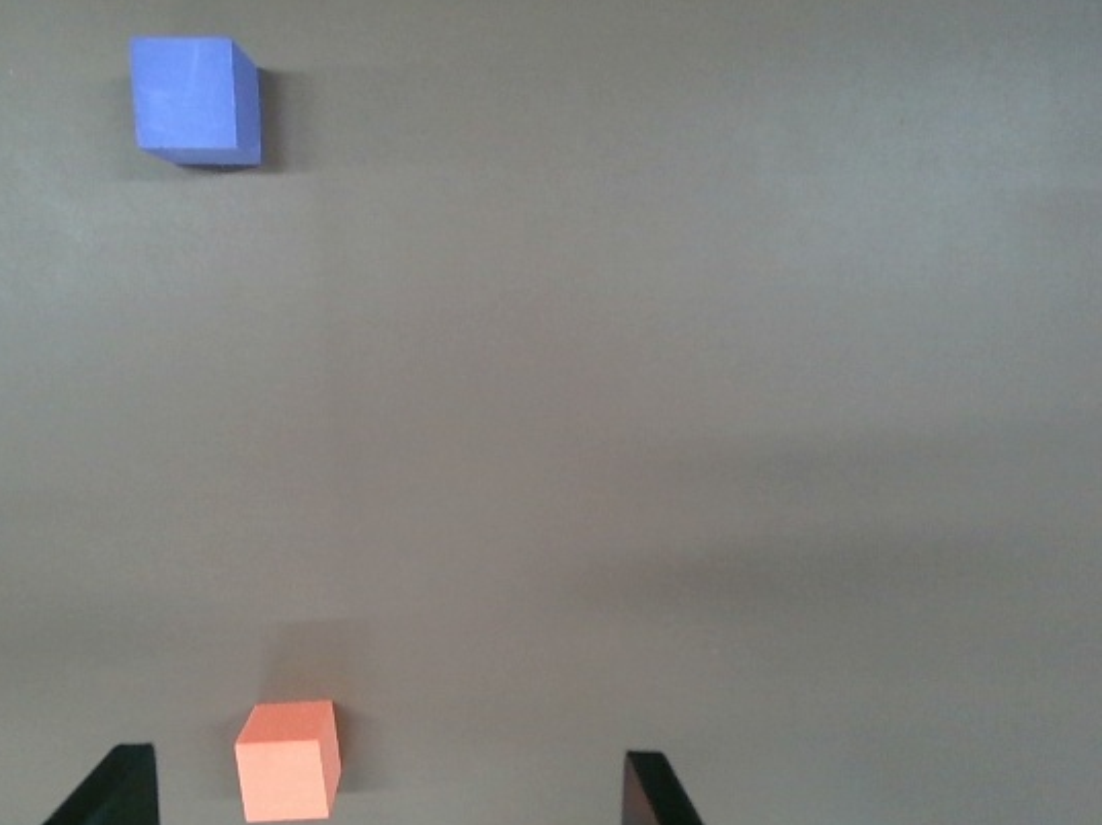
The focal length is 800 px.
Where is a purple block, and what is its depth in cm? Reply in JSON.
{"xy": [193, 97], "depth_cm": 46.1}
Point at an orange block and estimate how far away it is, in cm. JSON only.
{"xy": [286, 758], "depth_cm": 56.0}
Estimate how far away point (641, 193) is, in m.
0.528
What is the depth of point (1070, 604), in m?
0.592
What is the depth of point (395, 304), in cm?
54.5
